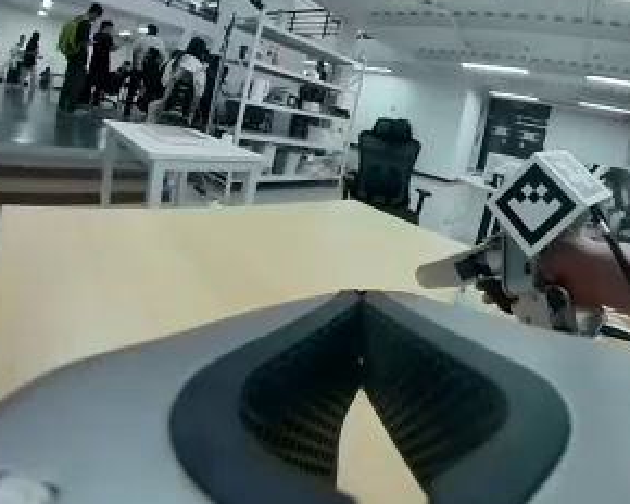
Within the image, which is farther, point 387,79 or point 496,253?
point 387,79

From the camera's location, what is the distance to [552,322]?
258 millimetres

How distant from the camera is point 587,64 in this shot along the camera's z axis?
3.25 metres

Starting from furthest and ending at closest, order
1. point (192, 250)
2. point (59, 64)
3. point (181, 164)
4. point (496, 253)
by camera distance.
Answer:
point (59, 64)
point (181, 164)
point (192, 250)
point (496, 253)

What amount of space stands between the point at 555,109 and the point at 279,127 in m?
4.56

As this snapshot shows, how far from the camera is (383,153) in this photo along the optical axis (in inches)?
94.63

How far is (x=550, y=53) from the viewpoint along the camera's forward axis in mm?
3365

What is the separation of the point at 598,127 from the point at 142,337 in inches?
228.22

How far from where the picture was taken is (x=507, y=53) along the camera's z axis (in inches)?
149.36

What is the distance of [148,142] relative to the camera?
4.302 ft

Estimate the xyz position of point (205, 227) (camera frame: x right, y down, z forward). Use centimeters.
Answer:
(-23.2, -4.5, 69.6)

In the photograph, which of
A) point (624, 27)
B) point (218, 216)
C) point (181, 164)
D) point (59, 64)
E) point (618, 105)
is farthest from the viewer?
point (59, 64)

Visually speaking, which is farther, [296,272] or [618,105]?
[618,105]

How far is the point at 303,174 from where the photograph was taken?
4.01 metres

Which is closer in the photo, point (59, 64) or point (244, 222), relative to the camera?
point (244, 222)

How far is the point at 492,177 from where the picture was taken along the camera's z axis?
226.4cm

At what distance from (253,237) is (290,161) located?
3275 millimetres

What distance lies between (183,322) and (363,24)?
194.90 inches

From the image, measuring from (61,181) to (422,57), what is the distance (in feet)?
15.86

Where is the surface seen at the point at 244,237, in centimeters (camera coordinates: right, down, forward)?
(-14.6, -2.6, 69.3)

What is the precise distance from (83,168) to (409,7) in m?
4.39

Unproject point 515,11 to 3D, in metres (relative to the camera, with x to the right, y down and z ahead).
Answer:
(2.464, -2.741, 2.739)

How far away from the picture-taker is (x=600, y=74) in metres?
3.17
